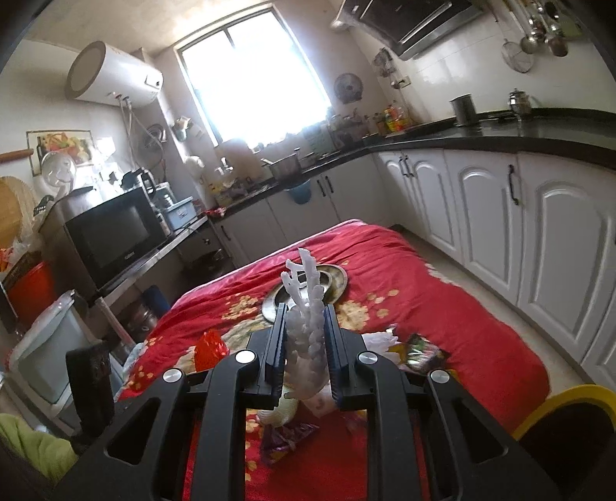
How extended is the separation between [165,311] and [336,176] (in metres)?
1.391

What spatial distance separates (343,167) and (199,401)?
5.544 feet

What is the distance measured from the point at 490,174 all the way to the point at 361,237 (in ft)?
1.682

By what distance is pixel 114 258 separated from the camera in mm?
620

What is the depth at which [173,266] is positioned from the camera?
59.57 inches

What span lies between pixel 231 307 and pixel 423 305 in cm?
45.7

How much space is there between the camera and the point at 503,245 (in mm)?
657

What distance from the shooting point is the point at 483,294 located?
0.885 meters

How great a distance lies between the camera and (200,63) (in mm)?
1686

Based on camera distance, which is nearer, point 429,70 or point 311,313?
point 311,313

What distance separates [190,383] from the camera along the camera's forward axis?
6.4 centimetres

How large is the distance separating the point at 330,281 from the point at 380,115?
75.24 inches

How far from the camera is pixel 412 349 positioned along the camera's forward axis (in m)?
0.273

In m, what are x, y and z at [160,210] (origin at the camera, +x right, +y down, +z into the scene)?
(-0.811, -0.224, 1.119)

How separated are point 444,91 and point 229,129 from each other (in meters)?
1.821

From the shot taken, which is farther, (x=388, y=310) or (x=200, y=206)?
(x=200, y=206)

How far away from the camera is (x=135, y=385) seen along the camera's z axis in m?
0.409

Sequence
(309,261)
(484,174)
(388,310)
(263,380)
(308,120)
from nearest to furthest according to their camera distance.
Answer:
1. (263,380)
2. (309,261)
3. (388,310)
4. (484,174)
5. (308,120)

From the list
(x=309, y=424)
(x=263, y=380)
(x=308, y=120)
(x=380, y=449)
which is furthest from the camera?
(x=308, y=120)

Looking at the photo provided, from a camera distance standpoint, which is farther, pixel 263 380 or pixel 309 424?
pixel 309 424

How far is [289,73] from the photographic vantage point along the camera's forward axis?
179.3 cm

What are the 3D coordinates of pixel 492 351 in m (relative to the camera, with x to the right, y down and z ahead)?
(0.232, 0.125, 0.212)

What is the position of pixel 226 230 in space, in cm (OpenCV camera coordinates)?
(-60.0, -15.1, 168.2)
